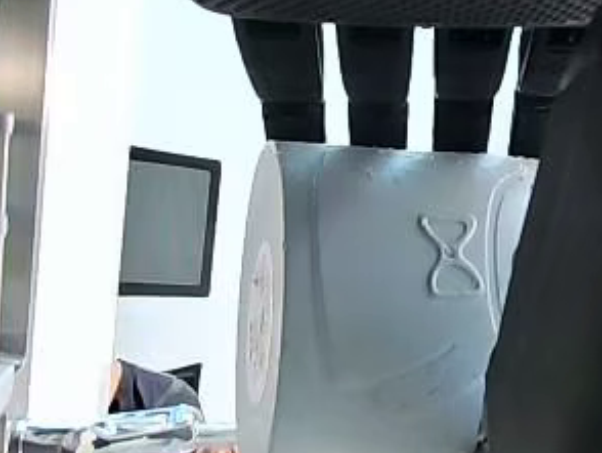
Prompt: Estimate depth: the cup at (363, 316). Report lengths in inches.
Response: 4.2 inches

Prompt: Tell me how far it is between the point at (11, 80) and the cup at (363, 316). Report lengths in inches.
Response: 23.5 inches

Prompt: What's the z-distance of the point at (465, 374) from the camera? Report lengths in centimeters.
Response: 10.3 centimeters

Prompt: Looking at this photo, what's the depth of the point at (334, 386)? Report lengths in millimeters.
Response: 105 millimeters

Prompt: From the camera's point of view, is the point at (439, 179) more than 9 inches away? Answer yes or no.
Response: no

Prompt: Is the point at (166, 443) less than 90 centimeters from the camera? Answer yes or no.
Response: yes

